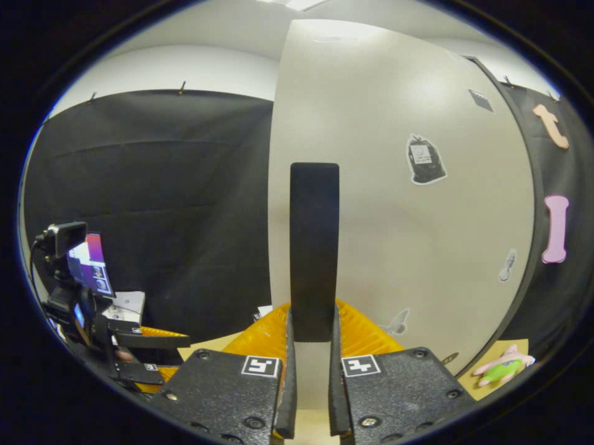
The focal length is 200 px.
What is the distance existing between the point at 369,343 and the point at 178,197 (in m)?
0.699

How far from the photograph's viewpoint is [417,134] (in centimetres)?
13.3

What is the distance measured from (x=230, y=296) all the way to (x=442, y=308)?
0.705 meters

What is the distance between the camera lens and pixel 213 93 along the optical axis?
1.962 feet

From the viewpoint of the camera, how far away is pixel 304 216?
112mm

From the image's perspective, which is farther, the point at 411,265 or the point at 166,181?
the point at 166,181

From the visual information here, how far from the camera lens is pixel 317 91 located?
160mm

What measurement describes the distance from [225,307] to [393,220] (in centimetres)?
73.1

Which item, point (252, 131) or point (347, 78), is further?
point (252, 131)

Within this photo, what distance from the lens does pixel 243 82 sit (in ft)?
2.741

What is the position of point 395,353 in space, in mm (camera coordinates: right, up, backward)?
(40, -62, -58)

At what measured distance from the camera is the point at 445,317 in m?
0.120

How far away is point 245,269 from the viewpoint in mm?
691

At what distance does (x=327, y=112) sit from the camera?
15.8 centimetres

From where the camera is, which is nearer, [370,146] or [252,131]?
[370,146]

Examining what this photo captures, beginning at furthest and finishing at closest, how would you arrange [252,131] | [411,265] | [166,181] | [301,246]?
[252,131]
[166,181]
[411,265]
[301,246]

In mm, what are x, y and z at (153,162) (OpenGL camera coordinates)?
(-502, 239, -528)

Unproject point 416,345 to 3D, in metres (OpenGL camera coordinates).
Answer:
(0.114, -0.137, -0.132)

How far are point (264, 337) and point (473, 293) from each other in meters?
0.172

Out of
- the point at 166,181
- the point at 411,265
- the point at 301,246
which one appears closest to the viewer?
the point at 301,246

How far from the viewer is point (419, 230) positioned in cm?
13.7

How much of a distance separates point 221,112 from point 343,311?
82.3cm

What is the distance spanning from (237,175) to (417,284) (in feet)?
2.194
